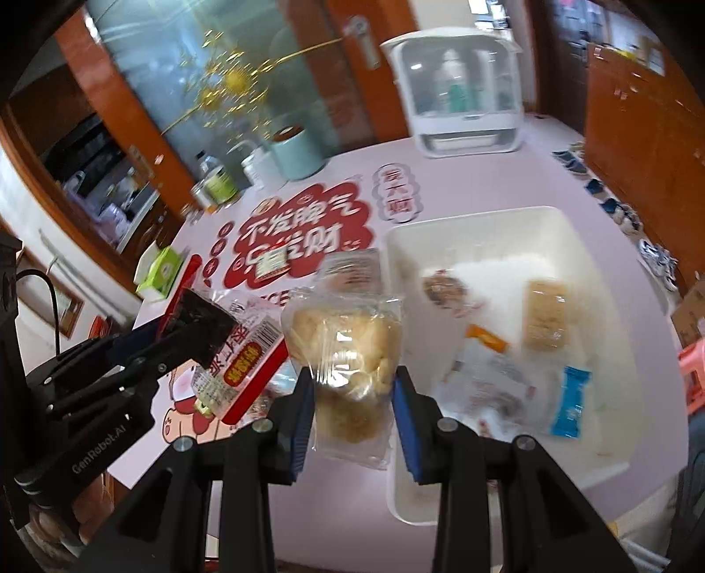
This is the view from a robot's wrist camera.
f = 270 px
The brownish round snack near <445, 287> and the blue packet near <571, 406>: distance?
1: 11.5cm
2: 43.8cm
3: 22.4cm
3
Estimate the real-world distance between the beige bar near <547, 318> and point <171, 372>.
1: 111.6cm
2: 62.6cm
2
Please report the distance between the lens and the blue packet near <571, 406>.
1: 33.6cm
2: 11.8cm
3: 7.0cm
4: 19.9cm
4
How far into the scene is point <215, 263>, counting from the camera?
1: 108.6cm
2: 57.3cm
2
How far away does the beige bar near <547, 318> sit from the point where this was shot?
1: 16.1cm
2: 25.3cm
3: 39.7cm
2
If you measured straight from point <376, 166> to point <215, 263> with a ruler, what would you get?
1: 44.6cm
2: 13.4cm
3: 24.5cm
1
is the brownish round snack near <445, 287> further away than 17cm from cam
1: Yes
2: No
1
